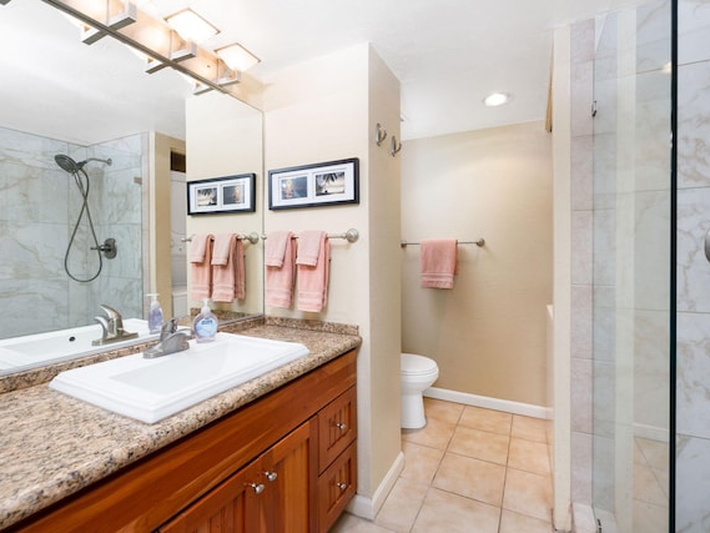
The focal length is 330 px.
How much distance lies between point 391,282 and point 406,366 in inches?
29.9

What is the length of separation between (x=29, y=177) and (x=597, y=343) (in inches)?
83.4

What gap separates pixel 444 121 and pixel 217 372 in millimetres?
2159

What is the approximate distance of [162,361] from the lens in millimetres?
1154

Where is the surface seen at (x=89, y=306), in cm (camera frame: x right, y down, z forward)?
(-90, 14, 116)

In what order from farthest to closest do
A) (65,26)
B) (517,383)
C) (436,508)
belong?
(517,383) > (436,508) > (65,26)

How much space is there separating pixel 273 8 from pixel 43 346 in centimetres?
143

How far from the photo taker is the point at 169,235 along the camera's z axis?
4.73 ft

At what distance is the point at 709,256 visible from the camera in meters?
1.04

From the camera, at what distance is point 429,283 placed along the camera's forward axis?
254 centimetres

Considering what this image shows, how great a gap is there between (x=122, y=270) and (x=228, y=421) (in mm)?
747

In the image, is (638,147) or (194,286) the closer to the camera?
(638,147)

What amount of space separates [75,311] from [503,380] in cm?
253

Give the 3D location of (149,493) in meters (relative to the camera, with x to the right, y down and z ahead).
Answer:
(-0.42, 0.47, 0.70)

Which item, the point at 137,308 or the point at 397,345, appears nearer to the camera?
the point at 137,308

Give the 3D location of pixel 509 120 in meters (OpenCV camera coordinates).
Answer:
(1.10, -1.03, 2.31)

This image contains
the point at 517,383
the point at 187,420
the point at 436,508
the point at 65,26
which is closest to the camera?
the point at 187,420

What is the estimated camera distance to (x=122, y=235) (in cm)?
124

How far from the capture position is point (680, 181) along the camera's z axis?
1.10m

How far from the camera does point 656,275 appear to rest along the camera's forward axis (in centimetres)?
78

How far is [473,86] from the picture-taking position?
189 cm

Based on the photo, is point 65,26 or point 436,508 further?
point 436,508

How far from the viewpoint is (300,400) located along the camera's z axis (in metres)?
1.14
